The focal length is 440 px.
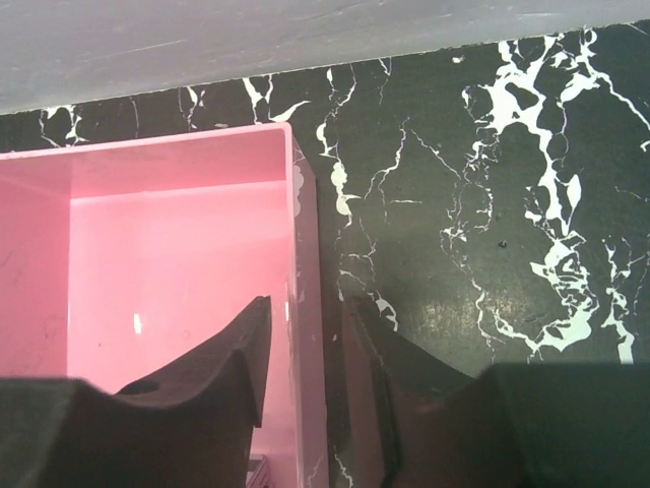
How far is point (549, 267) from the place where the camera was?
216mm

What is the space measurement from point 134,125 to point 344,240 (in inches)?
5.62

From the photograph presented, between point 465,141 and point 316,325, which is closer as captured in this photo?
point 316,325

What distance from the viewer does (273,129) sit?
0.567ft

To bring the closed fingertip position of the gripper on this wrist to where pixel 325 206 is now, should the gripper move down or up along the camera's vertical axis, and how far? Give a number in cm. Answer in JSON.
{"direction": "up", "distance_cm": 3.9}

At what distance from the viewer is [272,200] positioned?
235 mm

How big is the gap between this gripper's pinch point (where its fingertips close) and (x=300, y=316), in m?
0.019

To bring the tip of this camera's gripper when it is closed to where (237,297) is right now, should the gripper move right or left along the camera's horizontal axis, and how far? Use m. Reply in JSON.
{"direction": "left", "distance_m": 0.034}

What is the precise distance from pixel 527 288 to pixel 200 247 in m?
0.168

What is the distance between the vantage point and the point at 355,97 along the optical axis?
240 millimetres

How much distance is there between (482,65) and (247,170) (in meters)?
0.135

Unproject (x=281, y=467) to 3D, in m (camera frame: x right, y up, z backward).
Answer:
(-0.022, -0.113, -0.220)

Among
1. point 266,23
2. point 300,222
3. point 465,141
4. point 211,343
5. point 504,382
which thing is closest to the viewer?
point 504,382

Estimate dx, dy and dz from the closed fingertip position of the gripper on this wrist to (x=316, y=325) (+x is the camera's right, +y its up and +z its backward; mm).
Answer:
(8, -20, -60)

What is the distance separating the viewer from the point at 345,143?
237 mm

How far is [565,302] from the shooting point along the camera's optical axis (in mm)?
213

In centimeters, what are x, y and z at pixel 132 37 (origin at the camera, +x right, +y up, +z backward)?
(-9.3, 10.0, -20.9)

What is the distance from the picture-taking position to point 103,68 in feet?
0.763

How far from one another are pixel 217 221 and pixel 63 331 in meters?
0.105

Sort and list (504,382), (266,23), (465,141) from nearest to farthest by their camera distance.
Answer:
1. (504,382)
2. (266,23)
3. (465,141)

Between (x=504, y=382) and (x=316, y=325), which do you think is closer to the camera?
(x=504, y=382)

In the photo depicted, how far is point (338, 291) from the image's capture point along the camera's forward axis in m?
0.228

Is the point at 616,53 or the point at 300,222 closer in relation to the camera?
the point at 300,222

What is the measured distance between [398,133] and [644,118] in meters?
0.119

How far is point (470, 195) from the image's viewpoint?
0.225 m

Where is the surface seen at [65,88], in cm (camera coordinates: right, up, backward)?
(-15.1, 9.0, -25.0)

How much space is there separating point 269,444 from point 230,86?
0.645ft
